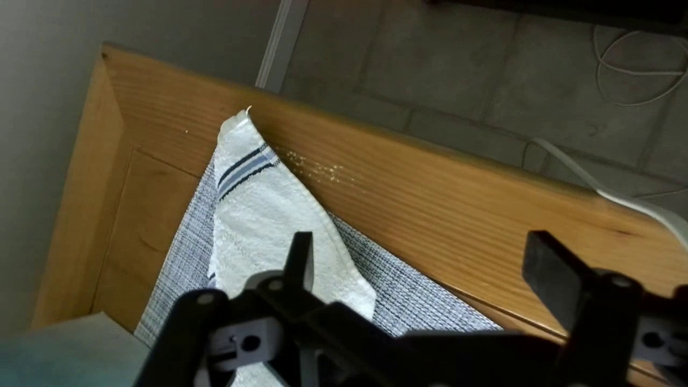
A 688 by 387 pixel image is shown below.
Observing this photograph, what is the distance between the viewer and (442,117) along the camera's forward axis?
91.5 cm

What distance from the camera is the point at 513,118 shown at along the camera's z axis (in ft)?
2.79

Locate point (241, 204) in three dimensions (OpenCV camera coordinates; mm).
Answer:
(-73, 6, 275)

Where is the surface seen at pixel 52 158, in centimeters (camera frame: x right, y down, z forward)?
(-47.4, -6.2, 63.8)

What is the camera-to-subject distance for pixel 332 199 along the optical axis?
285mm

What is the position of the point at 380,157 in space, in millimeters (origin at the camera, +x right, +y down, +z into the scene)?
(24, -27, 271)

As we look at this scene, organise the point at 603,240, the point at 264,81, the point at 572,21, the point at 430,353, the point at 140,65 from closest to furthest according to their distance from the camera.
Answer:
the point at 430,353
the point at 603,240
the point at 140,65
the point at 572,21
the point at 264,81

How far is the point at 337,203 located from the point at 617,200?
0.17 metres

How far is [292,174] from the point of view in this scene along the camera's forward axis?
0.939ft

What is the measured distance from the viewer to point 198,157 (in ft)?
1.10

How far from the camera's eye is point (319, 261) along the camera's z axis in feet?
0.88

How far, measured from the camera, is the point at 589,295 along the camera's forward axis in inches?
4.12

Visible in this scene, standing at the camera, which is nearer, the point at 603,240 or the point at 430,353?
the point at 430,353

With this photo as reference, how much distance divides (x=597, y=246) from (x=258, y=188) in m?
0.21

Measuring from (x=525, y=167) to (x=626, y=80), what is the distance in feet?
0.80

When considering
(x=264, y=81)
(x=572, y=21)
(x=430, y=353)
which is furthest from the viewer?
(x=264, y=81)

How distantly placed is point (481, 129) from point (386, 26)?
0.35 m

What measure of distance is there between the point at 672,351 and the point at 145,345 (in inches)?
14.71

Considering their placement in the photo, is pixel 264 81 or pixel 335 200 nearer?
pixel 335 200

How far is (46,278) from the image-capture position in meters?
0.41

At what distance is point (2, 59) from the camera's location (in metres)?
0.54

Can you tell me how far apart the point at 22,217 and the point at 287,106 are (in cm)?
58.4
